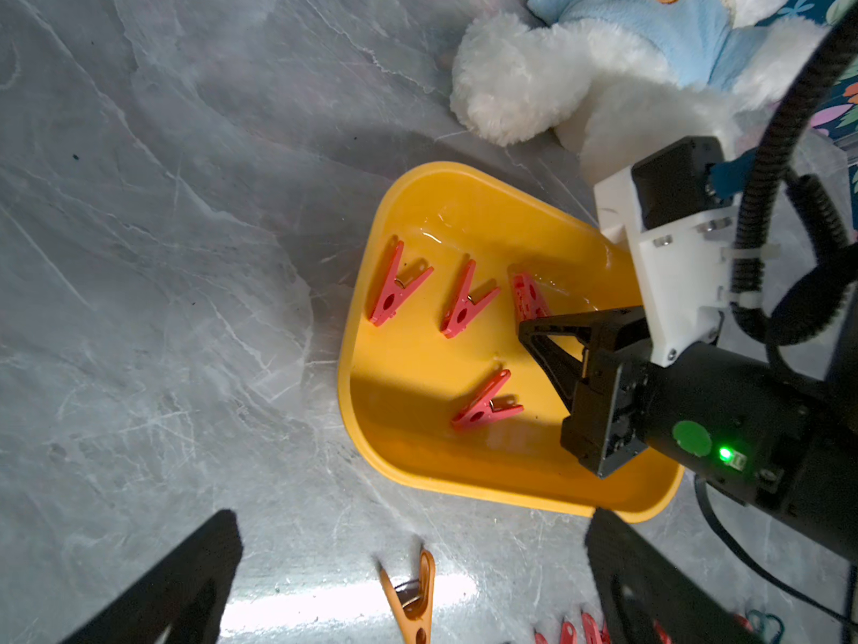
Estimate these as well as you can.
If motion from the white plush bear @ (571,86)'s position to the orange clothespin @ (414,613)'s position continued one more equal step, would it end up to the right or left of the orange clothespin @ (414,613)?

left

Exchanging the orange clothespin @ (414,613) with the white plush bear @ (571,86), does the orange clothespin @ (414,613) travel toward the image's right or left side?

right

